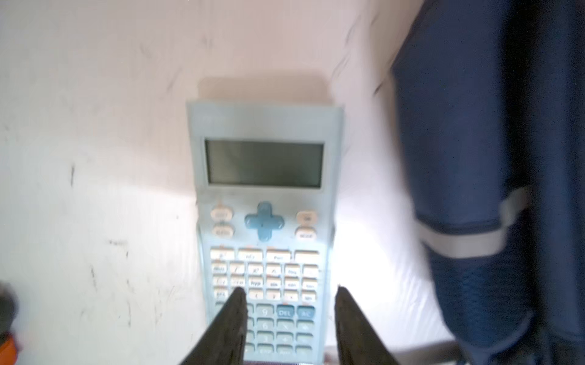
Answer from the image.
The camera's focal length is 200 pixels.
Measured only along the gripper's pointing direction, how far away from the fingertips is the calculator seen at (267, 151)? Tell me briefly.
3.0 cm.
In the end effector's frame, what's the up/down move from the current aim to the calculator seen at (267, 151)? Tell me briefly.
Roughly 5.6 cm up.
how much left or right till im lined up with the calculator seen at (267, 151)
Tell me briefly.
About 1.2 cm left.
